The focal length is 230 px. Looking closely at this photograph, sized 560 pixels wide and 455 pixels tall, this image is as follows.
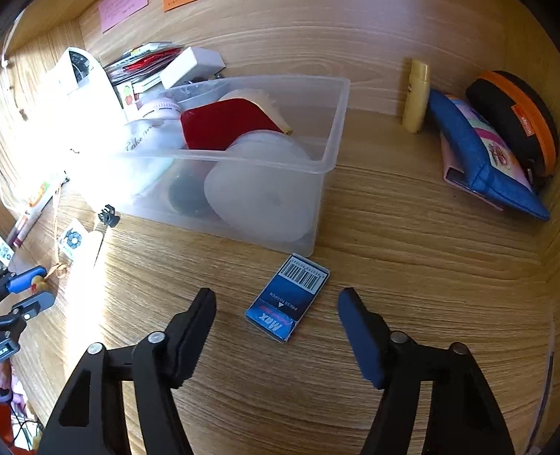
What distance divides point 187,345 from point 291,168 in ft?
0.256

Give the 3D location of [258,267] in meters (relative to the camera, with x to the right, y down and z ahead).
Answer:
(-0.013, 0.025, 0.141)

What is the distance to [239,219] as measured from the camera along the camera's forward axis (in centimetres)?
13.4

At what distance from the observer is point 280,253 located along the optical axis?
0.482 ft

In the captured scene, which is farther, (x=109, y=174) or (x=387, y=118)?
(x=387, y=118)

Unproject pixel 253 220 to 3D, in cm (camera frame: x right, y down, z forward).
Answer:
(-1.5, -0.4, 12.9)

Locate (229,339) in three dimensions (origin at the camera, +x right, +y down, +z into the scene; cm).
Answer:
(-2.8, 6.2, 11.2)

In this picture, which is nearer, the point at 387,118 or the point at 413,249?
the point at 413,249

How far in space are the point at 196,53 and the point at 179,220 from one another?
24.3 cm

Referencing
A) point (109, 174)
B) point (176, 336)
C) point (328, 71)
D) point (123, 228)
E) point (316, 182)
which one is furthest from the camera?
point (328, 71)

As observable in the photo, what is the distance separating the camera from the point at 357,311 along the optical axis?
0.282ft

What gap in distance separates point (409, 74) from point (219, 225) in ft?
0.947

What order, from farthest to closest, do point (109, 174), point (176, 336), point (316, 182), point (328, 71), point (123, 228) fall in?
point (328, 71)
point (123, 228)
point (109, 174)
point (316, 182)
point (176, 336)

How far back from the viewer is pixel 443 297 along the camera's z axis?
0.370 feet

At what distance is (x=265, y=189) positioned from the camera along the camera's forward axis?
4.13 inches

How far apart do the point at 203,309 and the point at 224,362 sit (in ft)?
0.128

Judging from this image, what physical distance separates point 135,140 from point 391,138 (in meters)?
0.275

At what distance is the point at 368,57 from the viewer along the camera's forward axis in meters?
0.225

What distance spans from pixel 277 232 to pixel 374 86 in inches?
10.88

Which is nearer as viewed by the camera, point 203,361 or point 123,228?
point 203,361

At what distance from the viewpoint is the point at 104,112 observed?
0.800ft

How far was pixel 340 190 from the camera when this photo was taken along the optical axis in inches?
7.08

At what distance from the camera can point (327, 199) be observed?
6.87 inches
